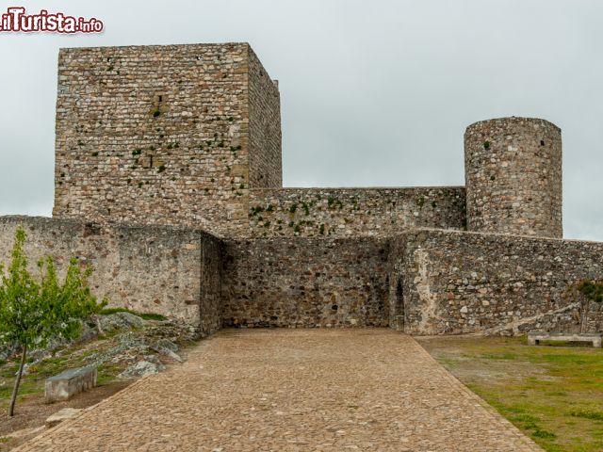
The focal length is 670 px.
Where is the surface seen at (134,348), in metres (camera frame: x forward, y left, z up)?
(14.16, 3.52, -2.59)

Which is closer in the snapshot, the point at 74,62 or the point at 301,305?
the point at 301,305

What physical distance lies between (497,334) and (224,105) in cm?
1337

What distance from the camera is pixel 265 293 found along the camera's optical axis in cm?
2164

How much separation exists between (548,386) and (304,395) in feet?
12.9

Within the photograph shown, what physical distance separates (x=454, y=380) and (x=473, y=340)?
650cm

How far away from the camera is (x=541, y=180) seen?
22312 mm

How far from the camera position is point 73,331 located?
39.1ft

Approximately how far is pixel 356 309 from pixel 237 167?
7.42 metres

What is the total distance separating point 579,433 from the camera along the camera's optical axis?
7676 mm

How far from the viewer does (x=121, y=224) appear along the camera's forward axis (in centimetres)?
1894

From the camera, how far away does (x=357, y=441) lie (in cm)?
741

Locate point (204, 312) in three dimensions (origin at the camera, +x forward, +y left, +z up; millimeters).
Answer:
(19047, 2736, -2442)

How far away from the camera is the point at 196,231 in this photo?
18734mm

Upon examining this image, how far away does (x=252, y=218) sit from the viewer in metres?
24.9

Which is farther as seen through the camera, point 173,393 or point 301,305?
point 301,305

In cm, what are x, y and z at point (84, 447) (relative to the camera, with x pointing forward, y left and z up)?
(742, 240, -245)

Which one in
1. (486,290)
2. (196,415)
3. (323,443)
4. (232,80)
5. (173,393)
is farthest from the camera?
(232,80)

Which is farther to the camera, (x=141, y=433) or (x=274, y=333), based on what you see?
(x=274, y=333)

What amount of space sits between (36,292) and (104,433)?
13.6 feet

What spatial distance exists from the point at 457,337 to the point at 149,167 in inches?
538

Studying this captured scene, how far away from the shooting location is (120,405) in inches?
380

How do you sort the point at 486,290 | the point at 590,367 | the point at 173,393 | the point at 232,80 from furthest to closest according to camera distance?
1. the point at 232,80
2. the point at 486,290
3. the point at 590,367
4. the point at 173,393
